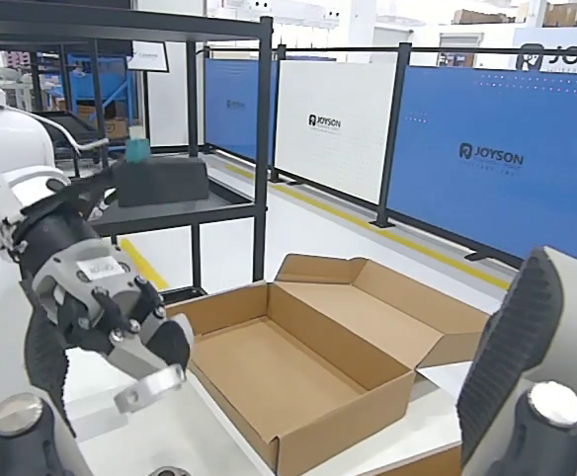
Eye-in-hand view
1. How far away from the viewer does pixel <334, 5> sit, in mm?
5798
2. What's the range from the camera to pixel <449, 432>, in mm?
554
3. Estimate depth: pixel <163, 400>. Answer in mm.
570
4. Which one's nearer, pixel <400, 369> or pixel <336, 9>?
pixel <400, 369>
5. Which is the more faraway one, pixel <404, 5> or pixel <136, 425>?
pixel <404, 5>
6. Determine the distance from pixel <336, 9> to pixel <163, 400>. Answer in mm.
6035
